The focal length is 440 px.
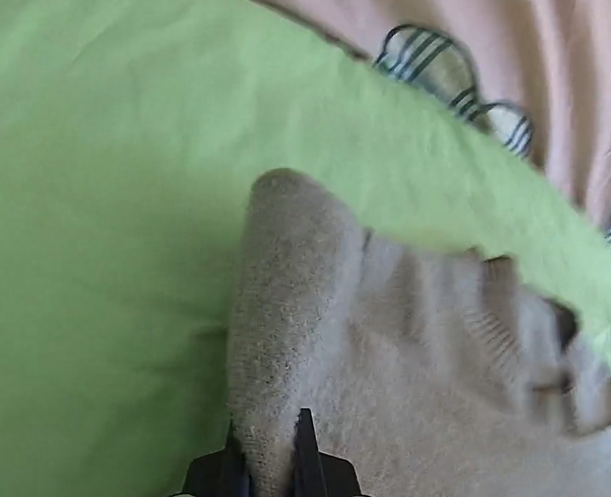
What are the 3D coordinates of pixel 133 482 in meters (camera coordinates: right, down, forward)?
(-0.051, 0.069, 0.112)

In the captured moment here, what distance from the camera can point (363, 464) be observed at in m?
0.151

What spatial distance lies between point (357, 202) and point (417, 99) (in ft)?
0.622

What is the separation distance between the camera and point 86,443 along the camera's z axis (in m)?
0.111

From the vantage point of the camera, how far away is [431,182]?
0.318 meters

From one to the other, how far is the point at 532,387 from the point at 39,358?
263 mm

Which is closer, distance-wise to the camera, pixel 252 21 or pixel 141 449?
pixel 141 449

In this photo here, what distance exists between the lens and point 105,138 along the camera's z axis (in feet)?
0.604

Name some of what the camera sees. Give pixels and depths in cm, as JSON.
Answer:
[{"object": "grey sweater", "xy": [424, 399], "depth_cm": 18.8}]

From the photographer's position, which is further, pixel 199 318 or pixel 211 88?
pixel 211 88

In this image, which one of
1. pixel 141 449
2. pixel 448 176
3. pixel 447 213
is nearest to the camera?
pixel 141 449

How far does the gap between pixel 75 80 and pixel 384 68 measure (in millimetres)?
281

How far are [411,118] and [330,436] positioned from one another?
28.7 cm

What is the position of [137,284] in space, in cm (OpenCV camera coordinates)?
(-6.1, 1.2, 15.3)

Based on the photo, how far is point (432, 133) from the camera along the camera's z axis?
367 mm

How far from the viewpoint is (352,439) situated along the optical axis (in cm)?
15.6

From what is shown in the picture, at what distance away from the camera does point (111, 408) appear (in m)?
0.122

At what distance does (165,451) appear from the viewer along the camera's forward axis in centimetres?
12.4
